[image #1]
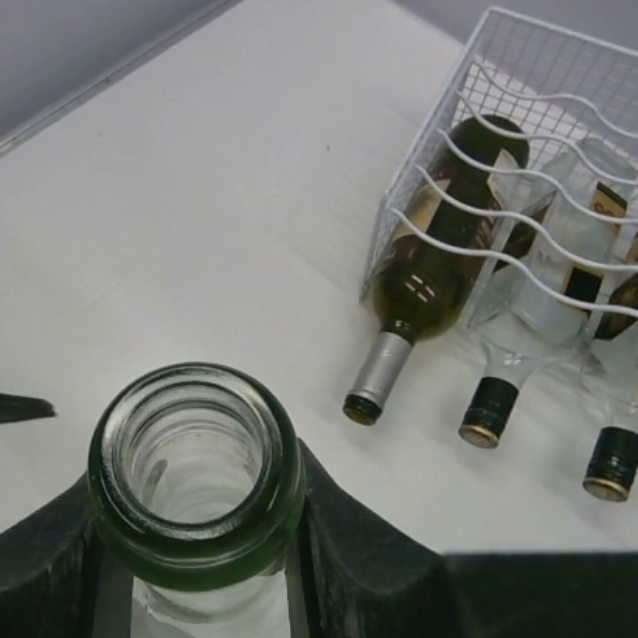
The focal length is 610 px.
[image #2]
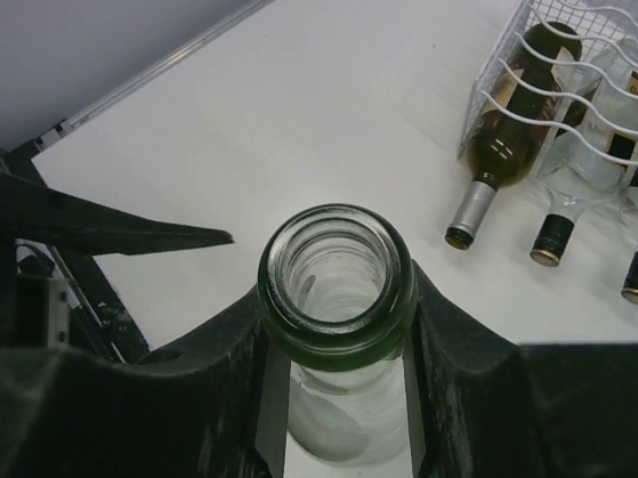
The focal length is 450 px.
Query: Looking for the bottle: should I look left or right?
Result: Right.
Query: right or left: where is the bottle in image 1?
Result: Right.
